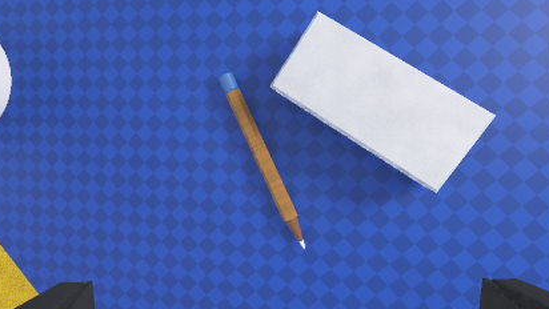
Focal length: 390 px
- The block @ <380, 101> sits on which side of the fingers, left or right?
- Right
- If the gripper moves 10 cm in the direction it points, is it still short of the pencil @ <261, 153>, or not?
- Yes
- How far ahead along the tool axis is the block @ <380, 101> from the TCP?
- Roughly 0.140 m
